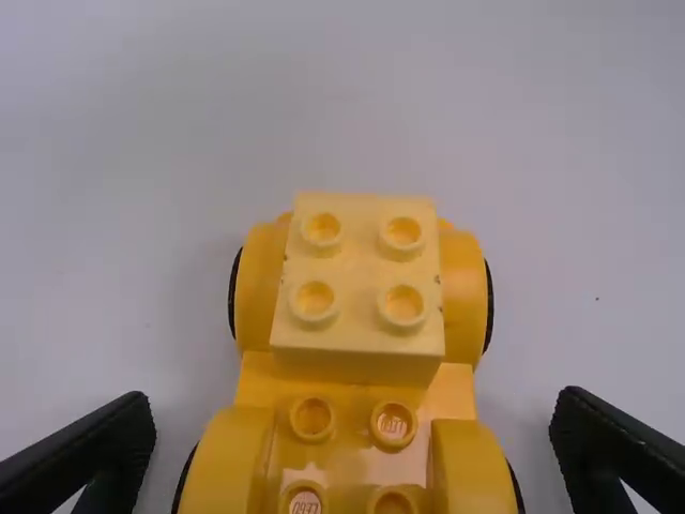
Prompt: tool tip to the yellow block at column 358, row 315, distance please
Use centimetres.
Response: Around 3 centimetres

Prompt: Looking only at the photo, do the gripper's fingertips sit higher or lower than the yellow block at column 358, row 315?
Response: Lower

